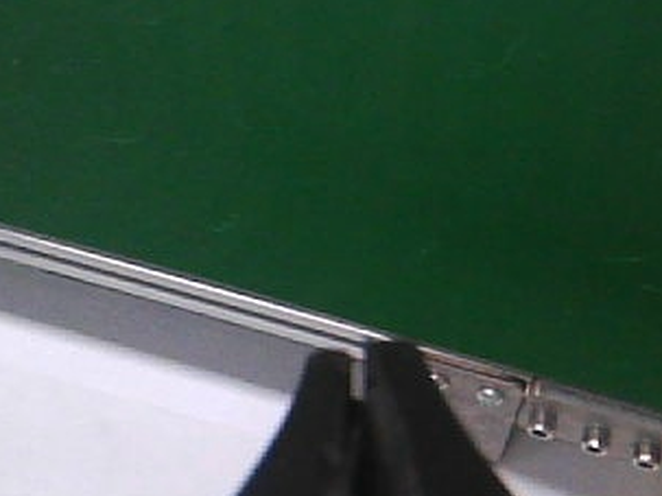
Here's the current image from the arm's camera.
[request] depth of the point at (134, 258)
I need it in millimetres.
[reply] 308
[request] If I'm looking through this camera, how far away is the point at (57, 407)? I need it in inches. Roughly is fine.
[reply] 14
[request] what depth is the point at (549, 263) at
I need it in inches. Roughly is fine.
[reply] 12
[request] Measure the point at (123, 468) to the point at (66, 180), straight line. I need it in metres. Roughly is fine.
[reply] 0.10
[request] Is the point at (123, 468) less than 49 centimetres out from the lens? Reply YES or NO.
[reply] YES.
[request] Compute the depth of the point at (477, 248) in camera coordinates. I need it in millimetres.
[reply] 310
